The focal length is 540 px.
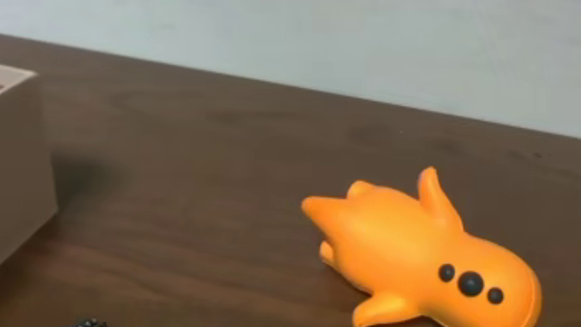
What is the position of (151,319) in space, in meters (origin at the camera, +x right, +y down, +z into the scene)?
(-0.077, 0.088, 0.315)

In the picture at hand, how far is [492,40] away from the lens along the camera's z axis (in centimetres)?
55.9

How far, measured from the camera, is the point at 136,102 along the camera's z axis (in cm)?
54.6

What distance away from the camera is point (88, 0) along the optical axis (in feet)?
2.037

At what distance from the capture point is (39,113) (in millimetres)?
340

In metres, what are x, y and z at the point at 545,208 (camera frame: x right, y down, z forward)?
(0.227, 0.040, 0.453)

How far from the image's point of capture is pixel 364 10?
572 millimetres

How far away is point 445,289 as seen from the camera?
28.7cm

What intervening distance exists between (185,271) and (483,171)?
0.979 ft

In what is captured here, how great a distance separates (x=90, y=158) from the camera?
45.3 centimetres

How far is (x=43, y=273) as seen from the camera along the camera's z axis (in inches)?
13.36

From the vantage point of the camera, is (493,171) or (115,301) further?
(493,171)

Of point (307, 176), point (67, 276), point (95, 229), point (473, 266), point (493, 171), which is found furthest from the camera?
point (493, 171)

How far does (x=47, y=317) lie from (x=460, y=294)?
0.225 meters

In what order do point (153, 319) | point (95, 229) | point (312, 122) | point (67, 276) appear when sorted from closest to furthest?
1. point (153, 319)
2. point (67, 276)
3. point (95, 229)
4. point (312, 122)

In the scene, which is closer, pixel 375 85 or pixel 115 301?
pixel 115 301

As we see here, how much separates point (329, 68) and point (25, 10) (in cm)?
34.4

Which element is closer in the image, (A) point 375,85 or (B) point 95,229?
(B) point 95,229

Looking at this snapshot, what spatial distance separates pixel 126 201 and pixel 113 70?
0.799 feet

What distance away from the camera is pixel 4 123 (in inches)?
12.26

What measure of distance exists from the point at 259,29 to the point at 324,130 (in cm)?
14.9

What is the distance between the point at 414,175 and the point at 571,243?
145mm

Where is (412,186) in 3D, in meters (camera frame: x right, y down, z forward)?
(0.108, 0.020, 0.463)
